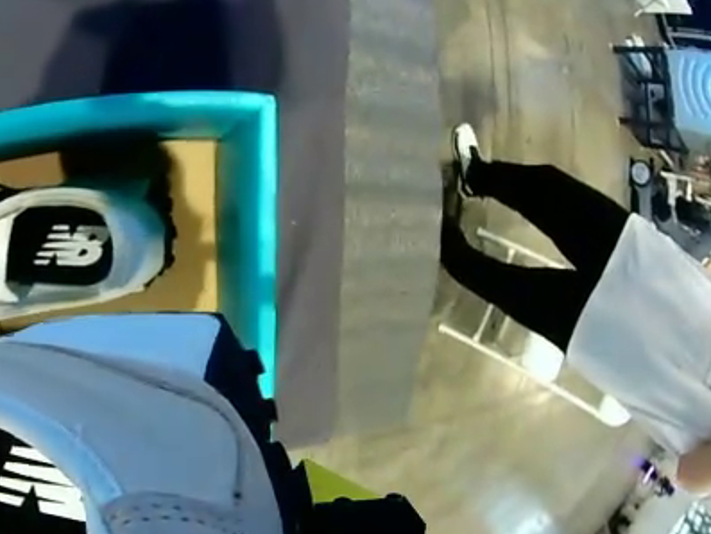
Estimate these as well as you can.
depth at pixel (475, 104) (centimetres):
140.1
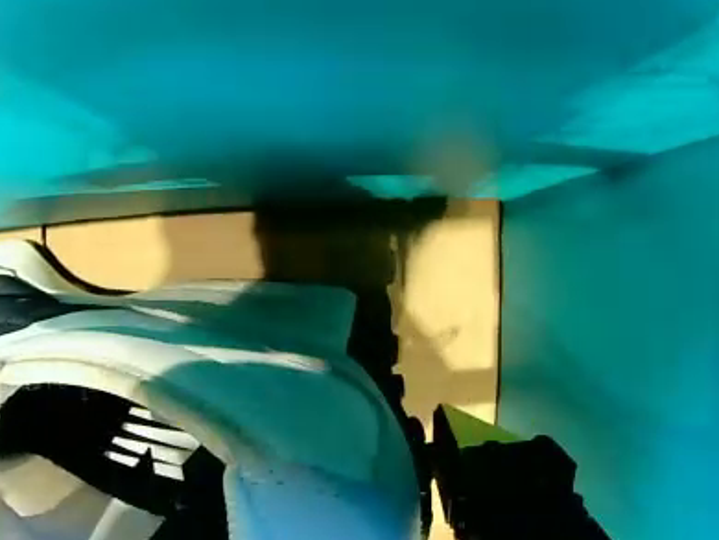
depth at pixel (596, 255) (centimetres):
9.2
